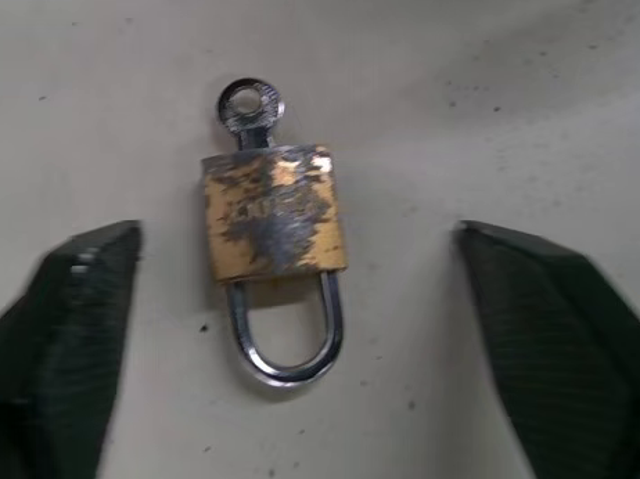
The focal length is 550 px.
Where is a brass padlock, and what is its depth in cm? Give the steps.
Location: (272, 205)
Opposite edges: (251, 79), (297, 386)
Apparent size = √((297 − 251)² + (386 − 79)²) = 310 px
True size ≈ 5.8 cm
Distance = focal length × true size / apparent size = 550 × 5.8 / 310 = 10.3 cm
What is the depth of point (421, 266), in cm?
10.1
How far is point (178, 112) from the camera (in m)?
0.111
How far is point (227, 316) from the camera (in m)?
0.100
